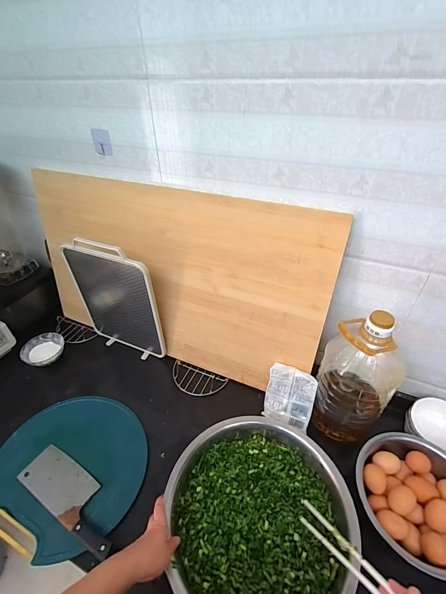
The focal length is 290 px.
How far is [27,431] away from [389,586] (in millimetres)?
794

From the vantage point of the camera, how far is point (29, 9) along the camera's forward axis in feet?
1.933

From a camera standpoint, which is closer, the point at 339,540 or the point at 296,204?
the point at 339,540

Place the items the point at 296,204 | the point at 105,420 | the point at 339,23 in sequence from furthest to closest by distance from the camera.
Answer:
the point at 105,420, the point at 296,204, the point at 339,23

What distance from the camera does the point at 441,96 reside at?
0.411 meters

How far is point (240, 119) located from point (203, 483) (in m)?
0.725

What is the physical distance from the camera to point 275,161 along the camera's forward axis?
1.823 feet

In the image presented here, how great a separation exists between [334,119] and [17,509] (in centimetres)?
96.3

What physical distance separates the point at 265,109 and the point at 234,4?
0.148m

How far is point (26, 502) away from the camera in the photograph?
602 mm

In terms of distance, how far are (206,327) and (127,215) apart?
14.78 inches

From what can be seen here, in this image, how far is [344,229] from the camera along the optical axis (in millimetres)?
556

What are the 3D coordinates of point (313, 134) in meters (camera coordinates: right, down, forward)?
(0.159, -0.286, 0.505)

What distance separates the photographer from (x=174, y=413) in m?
0.780

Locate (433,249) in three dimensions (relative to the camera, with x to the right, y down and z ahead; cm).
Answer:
(38.9, -8.8, 53.0)

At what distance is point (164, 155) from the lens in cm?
65.0

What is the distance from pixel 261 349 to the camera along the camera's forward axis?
0.748 meters

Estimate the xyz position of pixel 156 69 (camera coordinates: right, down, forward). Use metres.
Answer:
(-0.128, -0.436, 0.547)

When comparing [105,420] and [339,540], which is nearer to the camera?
[339,540]

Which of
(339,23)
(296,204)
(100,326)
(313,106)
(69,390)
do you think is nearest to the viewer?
(339,23)

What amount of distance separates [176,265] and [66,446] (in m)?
0.527

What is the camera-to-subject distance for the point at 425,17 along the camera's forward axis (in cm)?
37.5
